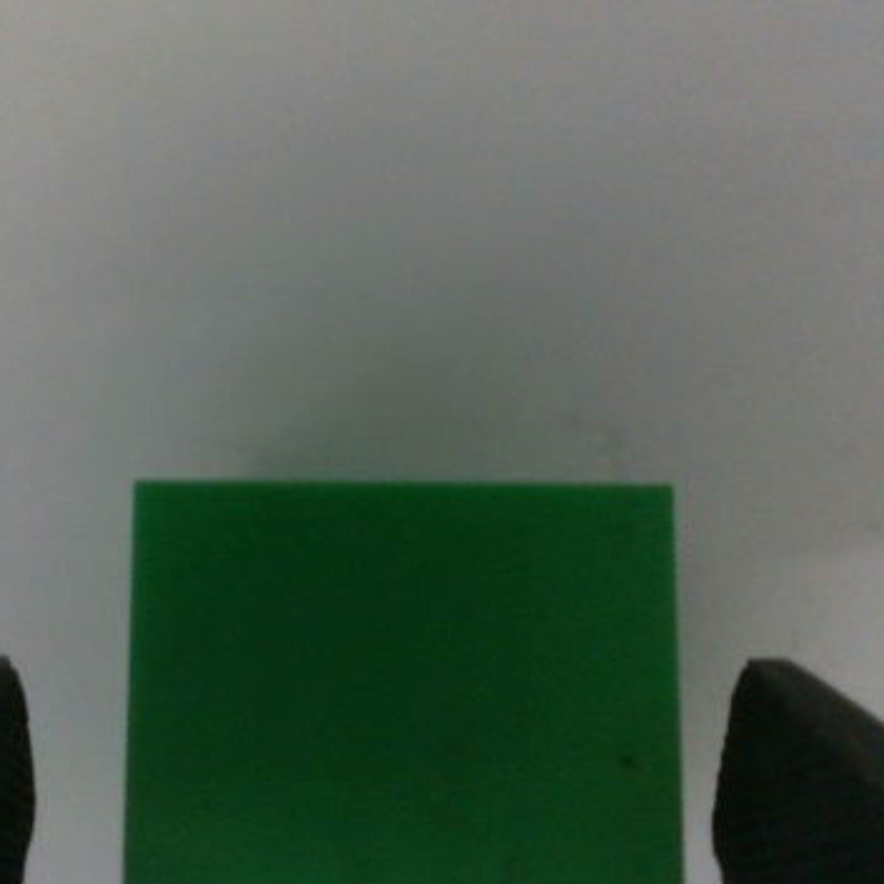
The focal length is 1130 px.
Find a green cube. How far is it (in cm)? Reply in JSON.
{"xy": [401, 709], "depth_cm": 10.6}
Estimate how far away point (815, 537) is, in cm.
14.3
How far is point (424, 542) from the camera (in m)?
0.11
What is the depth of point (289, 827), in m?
0.10
